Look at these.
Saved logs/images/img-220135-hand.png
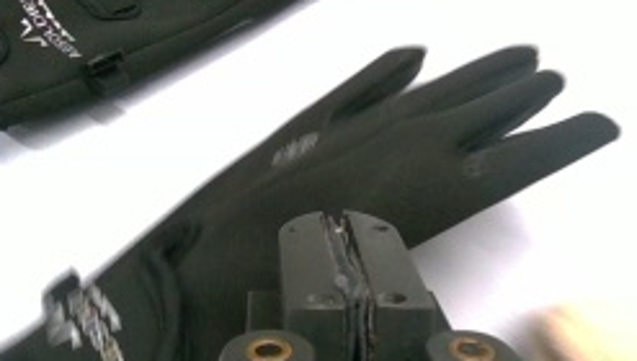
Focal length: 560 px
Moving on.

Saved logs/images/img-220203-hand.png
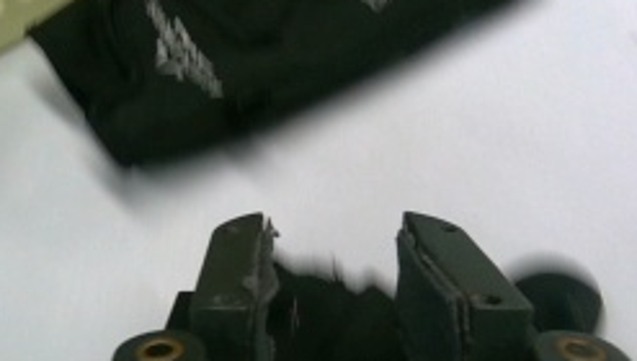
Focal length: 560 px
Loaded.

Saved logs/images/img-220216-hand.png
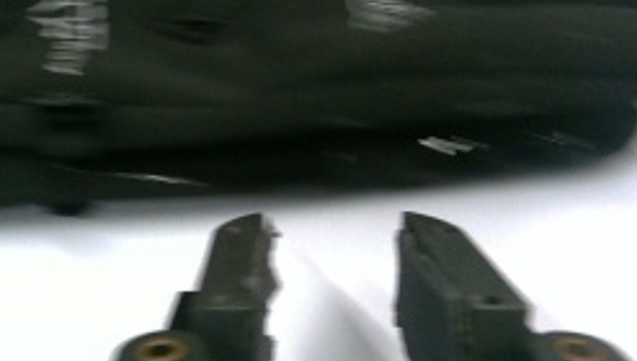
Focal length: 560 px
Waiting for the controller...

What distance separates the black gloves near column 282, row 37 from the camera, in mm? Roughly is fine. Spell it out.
One hundred thirty-two millimetres.

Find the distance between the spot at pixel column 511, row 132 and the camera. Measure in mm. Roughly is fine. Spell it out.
One hundred forty-nine millimetres.

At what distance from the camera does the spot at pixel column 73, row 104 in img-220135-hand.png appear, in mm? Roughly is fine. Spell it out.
Two hundred eleven millimetres.

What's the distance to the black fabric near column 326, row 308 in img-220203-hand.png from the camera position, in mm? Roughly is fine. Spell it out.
One hundred fifty-nine millimetres.

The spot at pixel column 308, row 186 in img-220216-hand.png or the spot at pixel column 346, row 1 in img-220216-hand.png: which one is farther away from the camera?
The spot at pixel column 308, row 186 in img-220216-hand.png.

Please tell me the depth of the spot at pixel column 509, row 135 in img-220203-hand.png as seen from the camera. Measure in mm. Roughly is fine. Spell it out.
One hundred ninety-nine millimetres.

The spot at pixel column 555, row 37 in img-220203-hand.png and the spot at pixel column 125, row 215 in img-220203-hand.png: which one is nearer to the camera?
The spot at pixel column 125, row 215 in img-220203-hand.png.

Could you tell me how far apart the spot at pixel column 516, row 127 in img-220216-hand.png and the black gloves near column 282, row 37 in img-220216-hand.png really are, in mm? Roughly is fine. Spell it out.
Sixty-two millimetres.

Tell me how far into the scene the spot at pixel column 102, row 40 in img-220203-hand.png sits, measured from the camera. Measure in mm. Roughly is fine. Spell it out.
Two hundred two millimetres.

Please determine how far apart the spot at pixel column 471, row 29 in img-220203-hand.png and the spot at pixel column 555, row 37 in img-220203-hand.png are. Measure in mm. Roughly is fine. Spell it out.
Thirty-two millimetres.

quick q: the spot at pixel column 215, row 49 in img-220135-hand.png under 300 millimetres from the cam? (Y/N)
Y.

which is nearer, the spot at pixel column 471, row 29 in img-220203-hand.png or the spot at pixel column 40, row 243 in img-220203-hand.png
The spot at pixel column 40, row 243 in img-220203-hand.png.

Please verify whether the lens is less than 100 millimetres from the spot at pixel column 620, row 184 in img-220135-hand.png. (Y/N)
N.

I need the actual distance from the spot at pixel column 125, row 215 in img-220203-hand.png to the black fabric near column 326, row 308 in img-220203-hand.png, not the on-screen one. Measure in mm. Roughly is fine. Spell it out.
Seventy-five millimetres.

